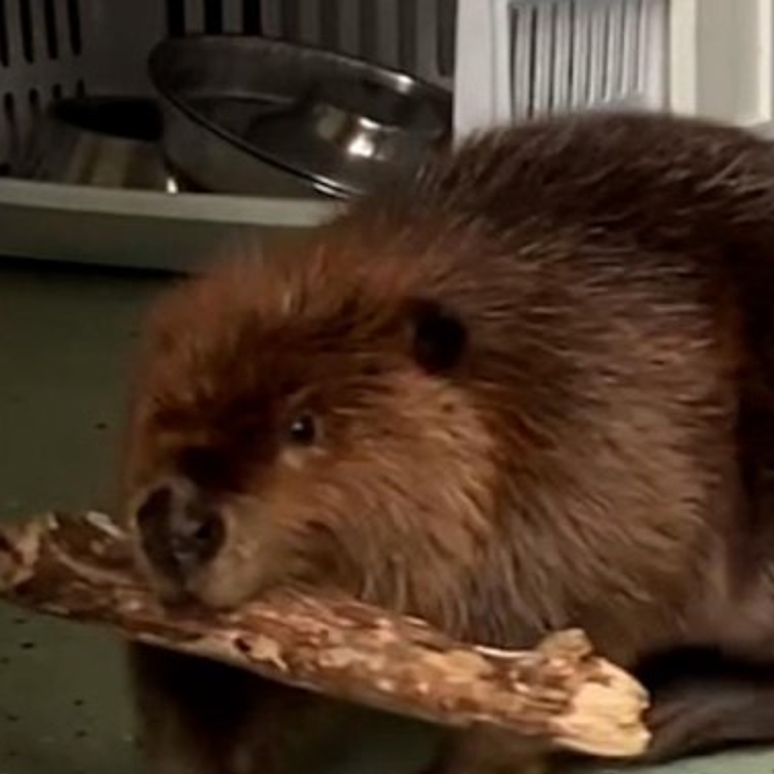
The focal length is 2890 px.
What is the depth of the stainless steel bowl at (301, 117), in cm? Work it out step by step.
Opposite edges: (158, 104), (453, 121)
Physical size ≈ 30.8 cm
Apparent size = √((453 - 158)² + (121 - 104)²) = 295 px
Distance = focal length × physical size / apparent size = 2890 × 30.8 / 295 = 301.7 cm
